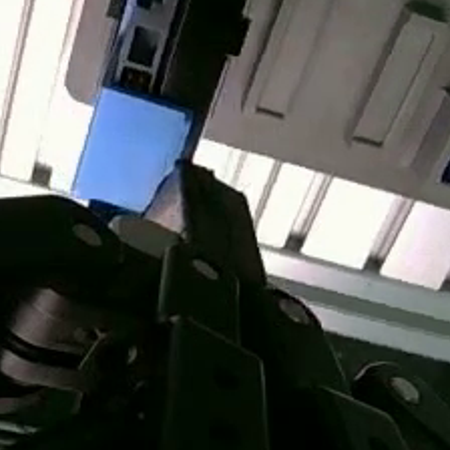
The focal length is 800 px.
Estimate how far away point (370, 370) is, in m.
0.121
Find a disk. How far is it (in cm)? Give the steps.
Pixel: (129, 149)
Opposite edges: (116, 204), (148, 98)
Size in pixels = sqrt((148 - 116)^2 + (204 - 98)^2) = 111 px
Actual size ≈ 2.5 cm
Depth = focal length * actual size / size in pixels = 800 * 2.5 / 111 = 18.0 cm
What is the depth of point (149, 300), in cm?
11.8
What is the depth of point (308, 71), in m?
0.313
